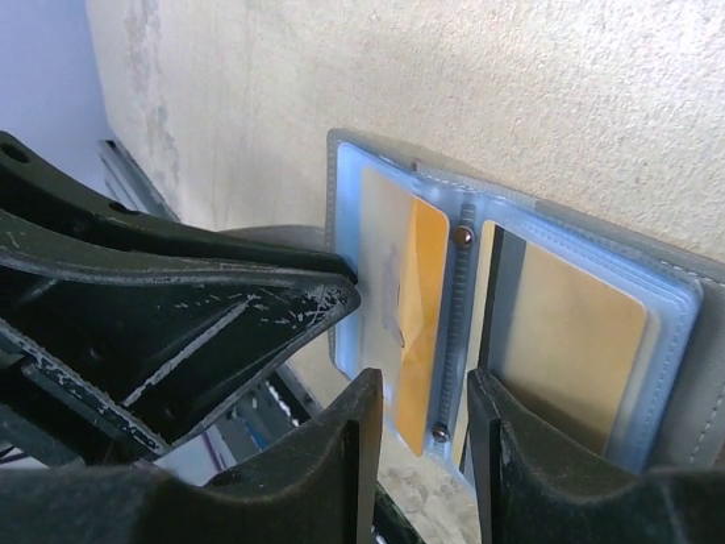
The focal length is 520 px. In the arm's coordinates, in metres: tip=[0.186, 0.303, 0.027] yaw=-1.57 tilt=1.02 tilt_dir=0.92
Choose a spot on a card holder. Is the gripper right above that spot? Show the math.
Card holder: pixel (437, 240)
Where the gripper would land: (452, 368)
Error right in the image ≈ -0.004 m
Error up in the image ≈ 0.038 m
Image right, in the arm's axes = (cos(yaw), sin(yaw)) = (cos(-1.57), sin(-1.57)) = (0.001, -1.000)
Image up, in the arm's axes = (-sin(yaw), cos(yaw)) = (1.000, 0.001)
Move = error right × image right + error up × image up = -0.004 × (0.001, -1.000) + 0.038 × (1.000, 0.001) = (0.038, 0.004) m
Goal = tip + move = (0.186, 0.303) + (0.038, 0.004) = (0.224, 0.307) m
Length of the move = √(0.038² + 0.004²) = 0.038 m
Lined up (within 0.02 m)? 0.038 ≥ 0.02, so no
